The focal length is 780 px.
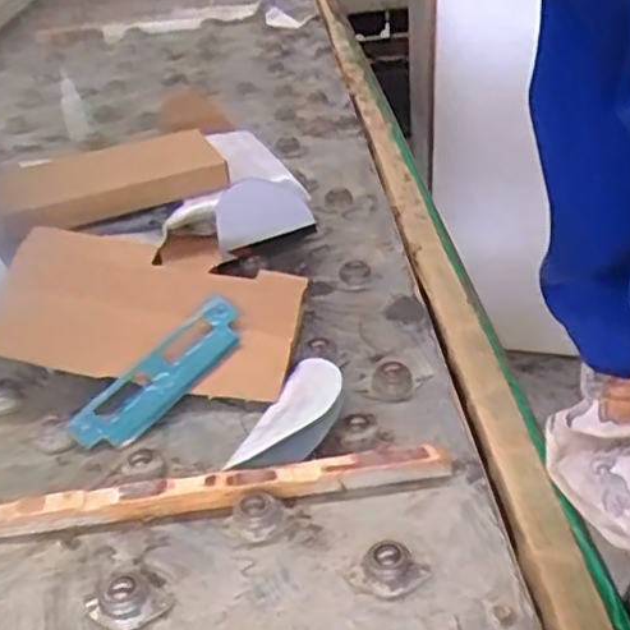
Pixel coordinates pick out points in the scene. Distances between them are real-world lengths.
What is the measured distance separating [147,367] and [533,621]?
0.31m

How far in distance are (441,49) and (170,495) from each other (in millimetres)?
1729

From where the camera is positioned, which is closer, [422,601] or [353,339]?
[422,601]

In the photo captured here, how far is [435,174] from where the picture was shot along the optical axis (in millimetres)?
2039

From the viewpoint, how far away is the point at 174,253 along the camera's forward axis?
0.70 meters

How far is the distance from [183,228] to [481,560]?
0.42m

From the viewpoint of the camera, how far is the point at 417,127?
2.00 meters

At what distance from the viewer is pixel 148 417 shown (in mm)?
541

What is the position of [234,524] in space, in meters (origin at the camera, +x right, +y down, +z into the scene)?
(-0.047, 0.123, 0.451)

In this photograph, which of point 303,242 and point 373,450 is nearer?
point 373,450

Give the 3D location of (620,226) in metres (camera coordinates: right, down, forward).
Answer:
(0.116, -0.034, 0.294)

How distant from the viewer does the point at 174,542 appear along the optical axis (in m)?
0.45

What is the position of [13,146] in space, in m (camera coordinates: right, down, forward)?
(-0.393, -0.219, 1.042)

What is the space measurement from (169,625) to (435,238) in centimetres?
46.4

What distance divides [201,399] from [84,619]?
17.4 cm

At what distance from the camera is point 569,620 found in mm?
398

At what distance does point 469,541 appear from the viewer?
0.43 metres

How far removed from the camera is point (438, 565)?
0.42m

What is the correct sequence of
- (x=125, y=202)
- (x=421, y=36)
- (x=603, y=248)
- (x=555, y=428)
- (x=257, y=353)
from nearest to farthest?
(x=603, y=248)
(x=555, y=428)
(x=257, y=353)
(x=125, y=202)
(x=421, y=36)

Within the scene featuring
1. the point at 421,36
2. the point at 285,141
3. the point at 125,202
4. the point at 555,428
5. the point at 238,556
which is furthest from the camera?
the point at 421,36

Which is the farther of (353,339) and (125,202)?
(125,202)

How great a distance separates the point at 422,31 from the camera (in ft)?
6.47

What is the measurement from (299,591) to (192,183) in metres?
0.41
